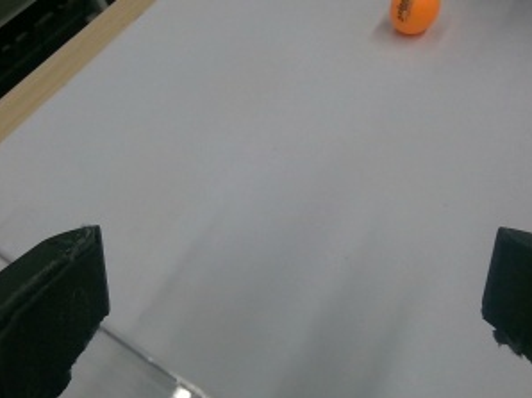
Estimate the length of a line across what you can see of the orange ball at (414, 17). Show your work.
Actual size ≈ 3.4 cm
Edge pixels: (391, 17), (434, 17)
Size in the image = 434 - 391 = 43 px
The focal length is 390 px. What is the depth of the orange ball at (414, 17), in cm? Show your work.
Distance = focal length · actual size / size in the image = 390 · 3.4 / 43 = 30.8 cm
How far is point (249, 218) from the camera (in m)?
0.267
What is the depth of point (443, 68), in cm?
31.2
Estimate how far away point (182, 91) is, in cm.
36.0
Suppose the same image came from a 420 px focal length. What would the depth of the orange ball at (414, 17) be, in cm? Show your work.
Distance = focal length · actual size / size in the image = 420 · 3.4 / 43 = 33.2 cm
